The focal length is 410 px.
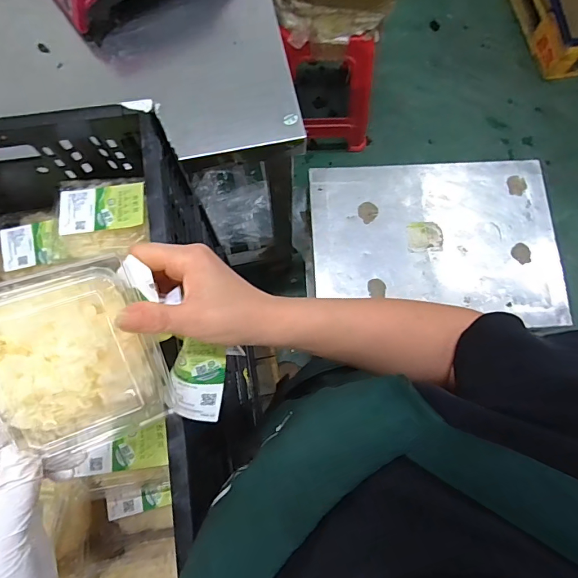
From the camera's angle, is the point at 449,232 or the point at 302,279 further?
the point at 302,279

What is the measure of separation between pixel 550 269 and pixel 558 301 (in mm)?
71

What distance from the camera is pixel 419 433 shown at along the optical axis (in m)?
0.24

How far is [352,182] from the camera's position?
93.4 centimetres

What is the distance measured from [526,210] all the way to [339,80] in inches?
35.85

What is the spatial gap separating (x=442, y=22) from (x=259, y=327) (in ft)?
6.20

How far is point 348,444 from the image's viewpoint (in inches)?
10.04

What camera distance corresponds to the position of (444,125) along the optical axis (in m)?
1.54

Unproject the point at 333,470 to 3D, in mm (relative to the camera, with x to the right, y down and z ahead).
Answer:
(28, 112, 247)

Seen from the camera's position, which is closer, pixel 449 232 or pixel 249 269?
pixel 449 232

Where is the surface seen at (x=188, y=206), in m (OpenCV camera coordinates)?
(-0.143, -0.118, 0.595)

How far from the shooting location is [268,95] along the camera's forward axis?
71.3 cm

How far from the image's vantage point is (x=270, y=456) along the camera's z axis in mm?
298

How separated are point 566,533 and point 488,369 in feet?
0.44

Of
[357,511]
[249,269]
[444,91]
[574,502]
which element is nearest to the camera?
[574,502]

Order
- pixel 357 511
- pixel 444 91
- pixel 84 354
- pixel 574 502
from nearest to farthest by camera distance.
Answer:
pixel 574 502 < pixel 357 511 < pixel 84 354 < pixel 444 91

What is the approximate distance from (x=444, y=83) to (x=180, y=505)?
1.70 m

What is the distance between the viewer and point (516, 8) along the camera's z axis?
63.89 inches

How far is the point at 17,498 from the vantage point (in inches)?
10.75

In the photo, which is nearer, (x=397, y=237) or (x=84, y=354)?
(x=84, y=354)

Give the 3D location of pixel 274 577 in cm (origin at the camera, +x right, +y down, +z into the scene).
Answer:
(-0.8, 16.0, 22.1)

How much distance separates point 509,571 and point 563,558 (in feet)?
0.08

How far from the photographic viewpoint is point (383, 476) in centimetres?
22.7
